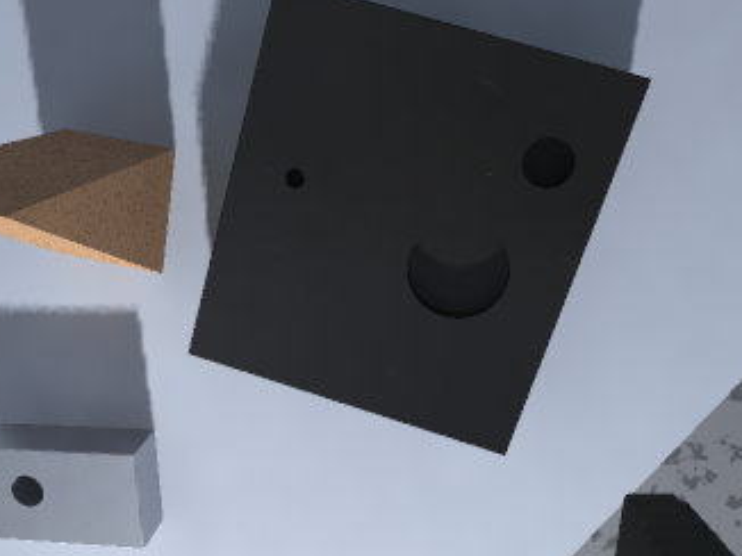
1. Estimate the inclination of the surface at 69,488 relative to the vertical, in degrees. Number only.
90
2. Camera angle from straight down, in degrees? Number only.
16
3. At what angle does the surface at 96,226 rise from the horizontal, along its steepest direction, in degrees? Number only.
90
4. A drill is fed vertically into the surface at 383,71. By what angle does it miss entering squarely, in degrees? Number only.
0
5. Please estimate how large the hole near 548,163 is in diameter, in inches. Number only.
0.6
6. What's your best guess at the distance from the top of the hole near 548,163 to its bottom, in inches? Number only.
0.4
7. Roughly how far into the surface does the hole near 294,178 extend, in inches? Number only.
0.4
